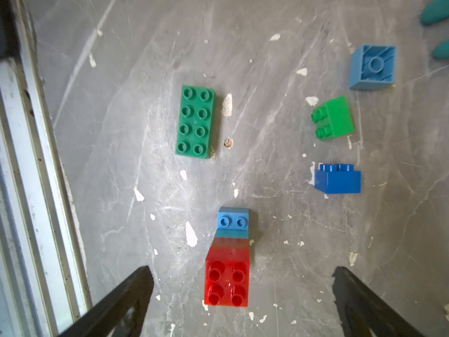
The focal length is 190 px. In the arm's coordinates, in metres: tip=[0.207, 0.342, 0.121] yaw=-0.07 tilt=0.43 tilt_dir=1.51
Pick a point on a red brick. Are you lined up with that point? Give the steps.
Red brick: pixel (226, 282)
Spot straight below the gripper: (239, 222)
Offset right in the image: about -0.008 m
Offset up in the image: about -0.025 m
Image right, in the arm's axes = (cos(yaw), sin(yaw)) = (cos(-0.07), sin(-0.07)) = (0.998, -0.070)
Image up, in the arm's axes = (-sin(yaw), cos(yaw)) = (0.070, 0.998)
Move = offset right * image right + offset up * image up = -0.008 * (0.998, -0.070) + (-0.025) * (0.070, 0.998) = (-0.010, -0.024) m
New position = tip + move = (0.207, 0.342) + (-0.010, -0.024) = (0.197, 0.318) m
Length of the move = sqrt((-0.010)^2 + (-0.024)^2) = 0.026 m
Lined up (within 0.02 m)? 0.026 >= 0.02, so no
